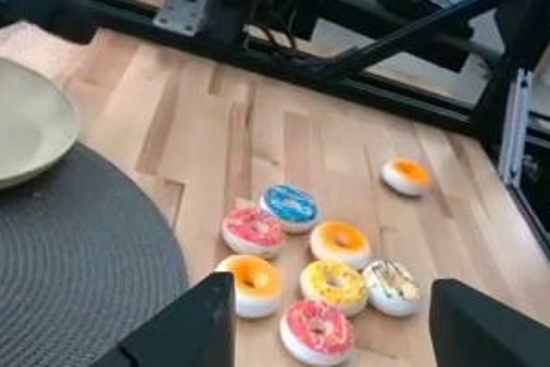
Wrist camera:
> Distance of the tiny donut at 316,331 relative to the pink-frosted donut at 252,228?
[A] 0.060 m [B] 0.099 m [C] 0.036 m
[B]
> Is the breadth of the tiny donut at 316,331 smaller than 0.08 m?
[A] Yes [B] No
[A]
> Which of the tiny donut at 316,331 and the round beige plate at 2,134 is at the greater distance from the camera?
[A] the tiny donut [B] the round beige plate
[B]
> Checking: how far is the pink-frosted donut at 252,228 from my camera right now?
[A] 0.433 m [B] 0.294 m [C] 0.199 m
[A]
